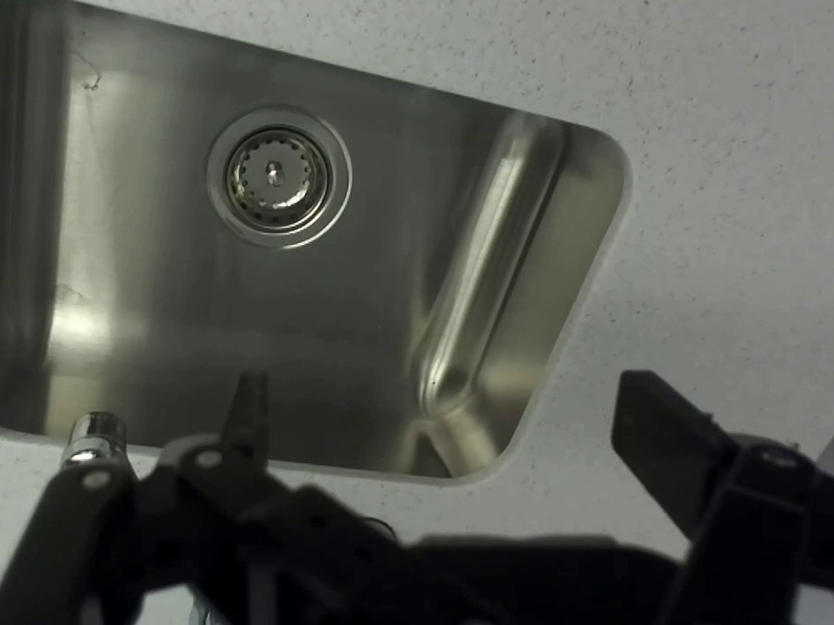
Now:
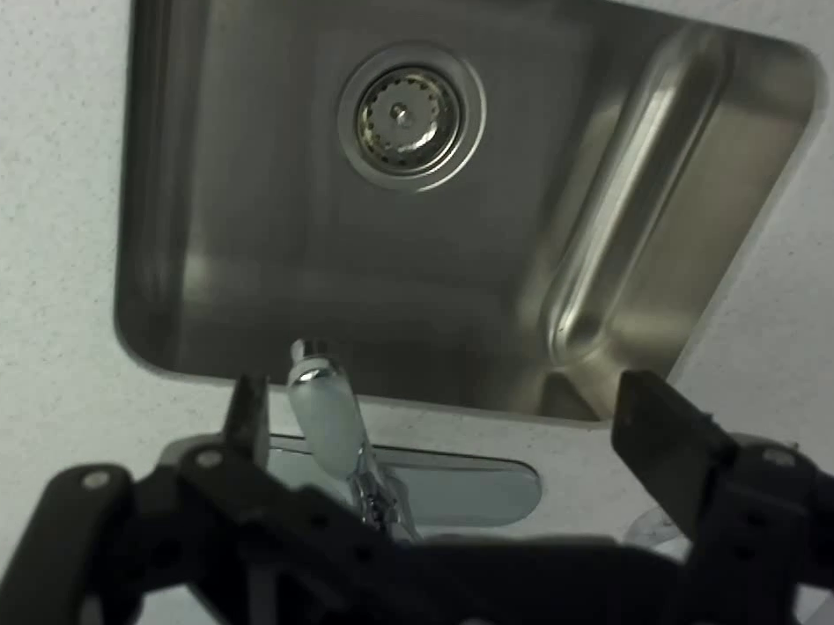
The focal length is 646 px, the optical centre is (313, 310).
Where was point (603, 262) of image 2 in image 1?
[468, 318]
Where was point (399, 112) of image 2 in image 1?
[271, 170]
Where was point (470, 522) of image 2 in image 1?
hidden
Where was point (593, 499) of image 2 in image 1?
hidden
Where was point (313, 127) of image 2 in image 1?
[183, 184]
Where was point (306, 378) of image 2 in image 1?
[85, 455]
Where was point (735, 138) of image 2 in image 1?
[571, 208]
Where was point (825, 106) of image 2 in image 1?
[631, 186]
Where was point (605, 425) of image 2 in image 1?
[460, 480]
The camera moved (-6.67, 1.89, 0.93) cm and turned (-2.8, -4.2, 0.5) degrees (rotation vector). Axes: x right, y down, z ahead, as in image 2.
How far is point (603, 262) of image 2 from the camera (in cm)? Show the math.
Same point in image 1: (468, 318)
Lens distortion: small
With the camera's turn undone = (468, 318) rotated by (2.8, 4.2, -0.5) degrees = (519, 285)
Shift in x = 519 - 603 = -84 px
Pixels from centre = 519 - 313 = 206 px
Depth = (focal length * move right - pixels from centre * move ahead) / shift = (646 * (-6.67) - 206 * 0.93) / (-84) = (-4308.82 - 191.58) / (-84) = -4500.4 / (-84) = 53.6 cm
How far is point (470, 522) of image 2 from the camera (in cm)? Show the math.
Same point in image 1: hidden, so can't triangulate
Estimated depth ~ 48.8 cm
